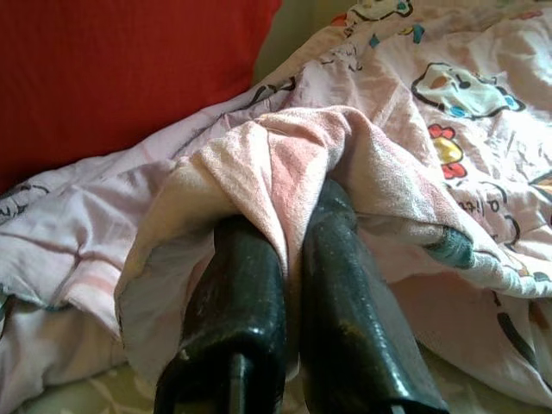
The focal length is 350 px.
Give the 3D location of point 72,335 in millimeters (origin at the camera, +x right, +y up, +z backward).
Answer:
(-184, -119, -322)

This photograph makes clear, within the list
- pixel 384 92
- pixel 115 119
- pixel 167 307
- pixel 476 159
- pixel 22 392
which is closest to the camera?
pixel 167 307

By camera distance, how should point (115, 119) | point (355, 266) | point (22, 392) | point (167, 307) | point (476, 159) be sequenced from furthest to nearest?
point (476, 159) > point (115, 119) > point (22, 392) > point (167, 307) > point (355, 266)

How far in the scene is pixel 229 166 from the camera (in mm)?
76

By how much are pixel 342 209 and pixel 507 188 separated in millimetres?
425

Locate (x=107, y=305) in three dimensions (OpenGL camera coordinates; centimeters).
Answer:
(-14.7, -9.0, -31.3)

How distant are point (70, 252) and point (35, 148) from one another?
146 mm

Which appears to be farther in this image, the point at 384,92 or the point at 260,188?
the point at 384,92

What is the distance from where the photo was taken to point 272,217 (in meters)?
0.069

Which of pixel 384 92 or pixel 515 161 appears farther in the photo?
pixel 384 92

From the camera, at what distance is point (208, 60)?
1.679 ft

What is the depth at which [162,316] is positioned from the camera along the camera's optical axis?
11.4 cm

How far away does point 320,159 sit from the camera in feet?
0.289

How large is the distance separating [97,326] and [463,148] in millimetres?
558

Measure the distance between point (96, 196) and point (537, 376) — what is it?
0.455m

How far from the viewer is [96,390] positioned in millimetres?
328

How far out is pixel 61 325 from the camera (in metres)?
0.320

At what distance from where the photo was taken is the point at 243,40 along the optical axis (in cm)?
54.6

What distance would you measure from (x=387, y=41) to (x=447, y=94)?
222 millimetres

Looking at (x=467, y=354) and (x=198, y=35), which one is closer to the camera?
(x=467, y=354)

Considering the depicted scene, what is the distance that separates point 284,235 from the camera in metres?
0.070

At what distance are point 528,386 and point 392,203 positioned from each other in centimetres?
32.1

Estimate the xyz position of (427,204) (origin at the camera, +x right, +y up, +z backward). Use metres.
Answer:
(0.045, 0.000, -0.100)
